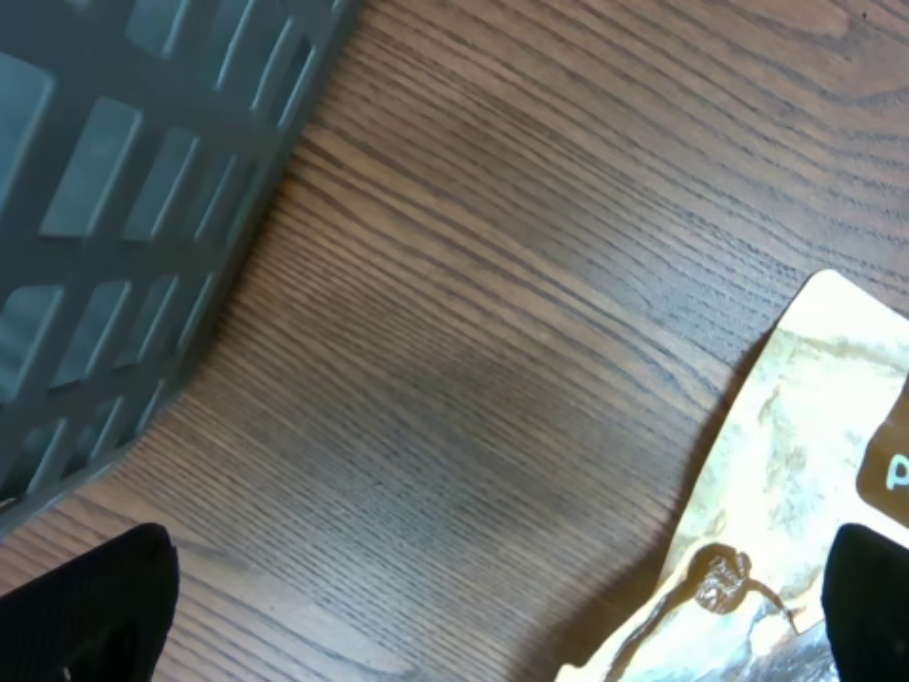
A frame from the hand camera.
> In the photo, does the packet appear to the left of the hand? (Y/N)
N
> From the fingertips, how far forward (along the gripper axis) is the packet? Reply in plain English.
Around 9.6 centimetres forward.
